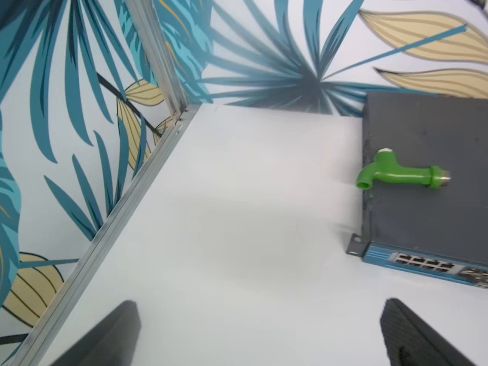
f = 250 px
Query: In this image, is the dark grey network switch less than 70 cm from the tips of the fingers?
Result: Yes
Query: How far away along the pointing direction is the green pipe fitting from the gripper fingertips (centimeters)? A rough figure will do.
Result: ~21 cm
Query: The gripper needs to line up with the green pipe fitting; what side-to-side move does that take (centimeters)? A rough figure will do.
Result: Right: 18 cm
